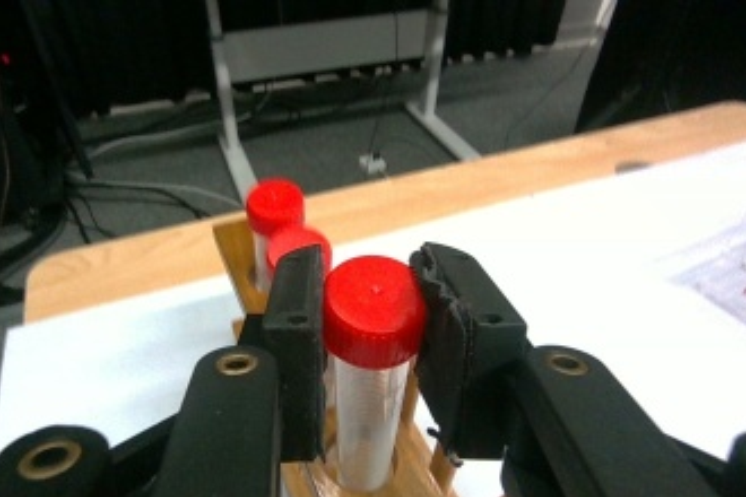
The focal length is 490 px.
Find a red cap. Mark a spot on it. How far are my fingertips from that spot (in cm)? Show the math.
Where the fingertips would meet: at (367, 304), depth ≈ 11.4 cm
Red cap: at (374, 306), depth ≈ 9.2 cm
Ahead = object depth - fingertip depth = 9.2 - 11.4 = -2.2 cm
Right of the fingertips ≈ 0.0 cm
Down from the fingertips ≈ -0.1 cm
Distance = √(ahead² + right² + down²) = √((-2.2)² + 0.0² + (-0.1)²) = 2.2 cm
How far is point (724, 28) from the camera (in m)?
1.196
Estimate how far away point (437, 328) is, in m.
0.089
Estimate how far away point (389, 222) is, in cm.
41.9
